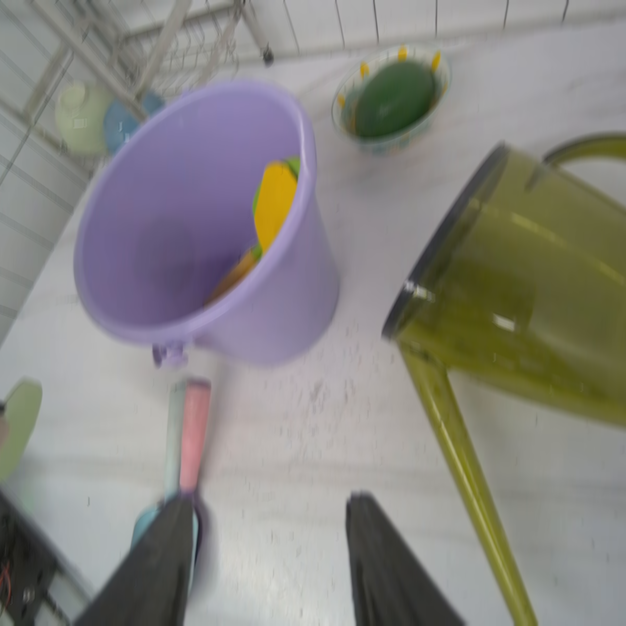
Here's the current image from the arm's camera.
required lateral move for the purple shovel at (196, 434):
left
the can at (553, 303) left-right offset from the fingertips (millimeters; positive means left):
-174
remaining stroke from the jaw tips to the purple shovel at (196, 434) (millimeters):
202
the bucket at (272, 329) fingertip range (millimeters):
186
